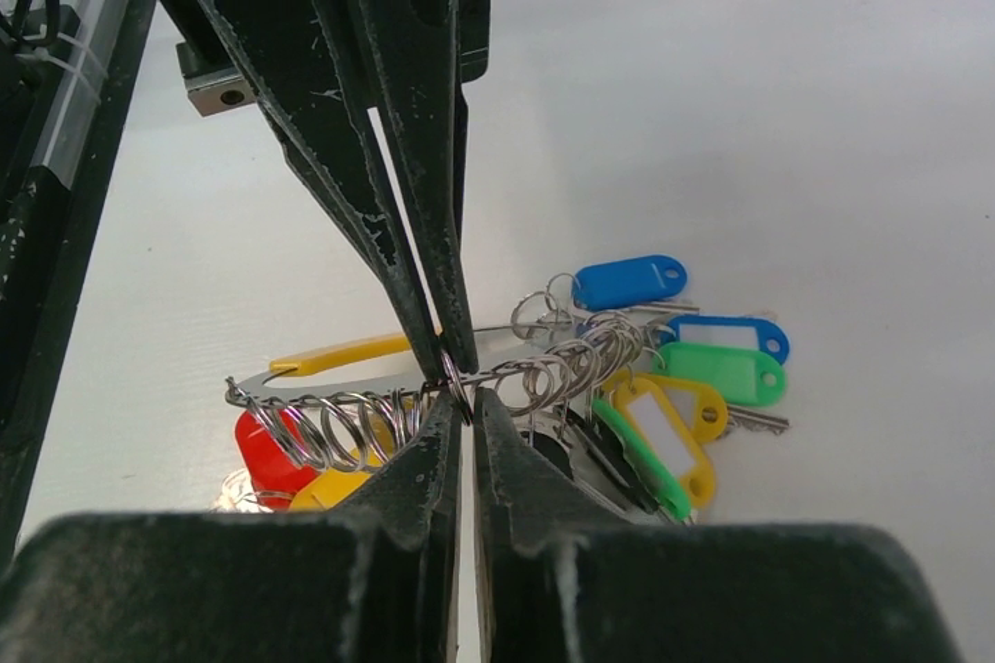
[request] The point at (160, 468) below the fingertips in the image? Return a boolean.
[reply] True.
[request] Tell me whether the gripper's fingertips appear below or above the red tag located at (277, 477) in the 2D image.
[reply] In the 2D image, the gripper's fingertips are above the red tag located at (277, 477).
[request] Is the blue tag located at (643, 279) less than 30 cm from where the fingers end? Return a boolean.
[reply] true
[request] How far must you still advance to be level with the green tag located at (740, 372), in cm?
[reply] Approx. 4.7 cm.
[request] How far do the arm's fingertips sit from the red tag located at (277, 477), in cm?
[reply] 10.8 cm in a straight line.
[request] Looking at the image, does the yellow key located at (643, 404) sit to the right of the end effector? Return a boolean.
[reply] true
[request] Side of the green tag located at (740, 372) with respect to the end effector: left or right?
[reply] Right, that's it.
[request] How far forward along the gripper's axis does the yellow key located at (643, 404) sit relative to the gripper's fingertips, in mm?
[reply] About 30 mm along the axis.
